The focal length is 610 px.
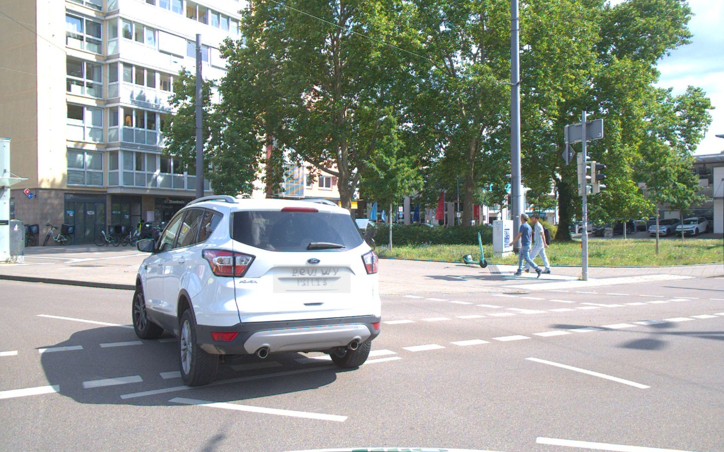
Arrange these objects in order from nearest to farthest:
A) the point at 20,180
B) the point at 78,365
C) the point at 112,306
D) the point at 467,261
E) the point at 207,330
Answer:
the point at 207,330, the point at 78,365, the point at 112,306, the point at 467,261, the point at 20,180

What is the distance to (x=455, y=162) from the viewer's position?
132ft

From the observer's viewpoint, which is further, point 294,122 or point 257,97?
point 294,122

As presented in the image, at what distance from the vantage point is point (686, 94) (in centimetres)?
4176

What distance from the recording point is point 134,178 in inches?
1572

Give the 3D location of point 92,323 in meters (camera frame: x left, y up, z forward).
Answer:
(4.03, -1.42, 8.91)

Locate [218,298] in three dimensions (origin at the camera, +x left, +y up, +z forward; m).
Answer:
(1.22, -0.59, 4.94)

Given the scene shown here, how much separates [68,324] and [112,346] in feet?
7.09

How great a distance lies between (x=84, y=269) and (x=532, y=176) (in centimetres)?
3650

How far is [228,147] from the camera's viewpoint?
1330 inches

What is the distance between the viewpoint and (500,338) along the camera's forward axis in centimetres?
779

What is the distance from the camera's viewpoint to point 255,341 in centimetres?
475

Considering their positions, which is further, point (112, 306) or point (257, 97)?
point (257, 97)

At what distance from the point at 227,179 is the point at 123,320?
21636mm

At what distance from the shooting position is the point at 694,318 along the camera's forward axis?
9.45 meters

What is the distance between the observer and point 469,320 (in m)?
9.33

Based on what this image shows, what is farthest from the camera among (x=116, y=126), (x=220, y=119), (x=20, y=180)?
(x=116, y=126)

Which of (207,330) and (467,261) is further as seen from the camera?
(467,261)

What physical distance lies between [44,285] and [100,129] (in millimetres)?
27366

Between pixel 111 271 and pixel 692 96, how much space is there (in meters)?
38.3

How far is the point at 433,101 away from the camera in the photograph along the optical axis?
35860 mm

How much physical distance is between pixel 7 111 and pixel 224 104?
521 inches

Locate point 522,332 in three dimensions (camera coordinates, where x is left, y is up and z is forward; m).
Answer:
(-2.09, -1.42, 8.24)
